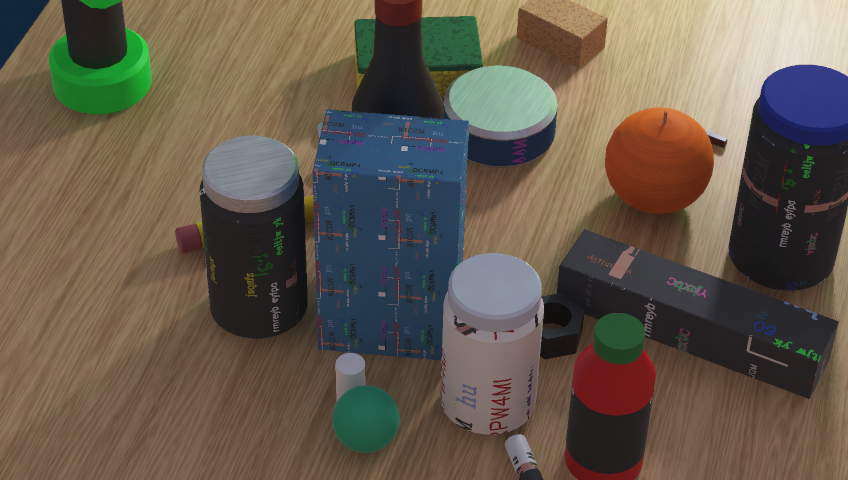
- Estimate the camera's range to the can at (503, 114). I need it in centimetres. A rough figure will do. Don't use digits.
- one hundred forty centimetres
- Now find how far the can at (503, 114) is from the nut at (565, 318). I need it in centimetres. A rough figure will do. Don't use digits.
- nineteen centimetres
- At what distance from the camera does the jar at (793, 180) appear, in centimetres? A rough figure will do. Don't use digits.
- one hundred twenty-five centimetres
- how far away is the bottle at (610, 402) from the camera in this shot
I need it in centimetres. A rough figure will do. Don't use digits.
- one hundred fourteen centimetres
